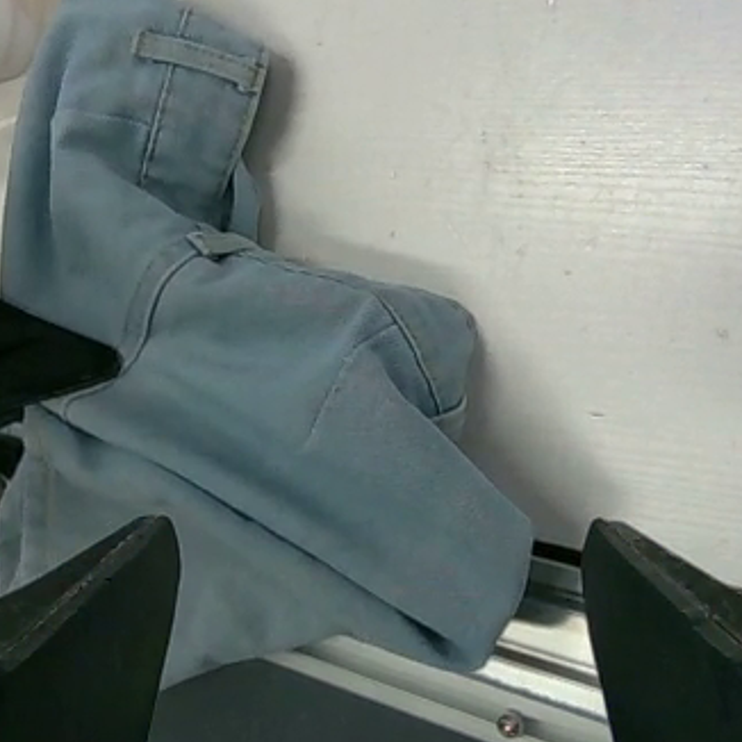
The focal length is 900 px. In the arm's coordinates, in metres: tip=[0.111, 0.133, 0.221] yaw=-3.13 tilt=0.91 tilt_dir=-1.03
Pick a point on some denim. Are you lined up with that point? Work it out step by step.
Denim: pixel (281, 415)
Spot straight below the gripper: (693, 403)
Gap right in the image: about -0.134 m
Gap up in the image: about -0.006 m
Image right, in the arm's axes = (cos(yaw), sin(yaw)) = (cos(-3.13), sin(-3.13)) = (-1.000, -0.012)
Image up, in the arm's axes = (-sin(yaw), cos(yaw)) = (0.012, -1.000)
Move = gap right * image right + gap up * image up = -0.134 * (-1.000, -0.012) + (-0.006) * (0.012, -1.000) = (0.134, 0.008) m
Goal = tip + move = (0.111, 0.133) + (0.134, 0.008) = (0.245, 0.141) m
Distance to move = sqrt(0.134^2 + 0.008^2) = 0.134 m
Lined up (within 0.02 m)? 0.134 >= 0.02, so no
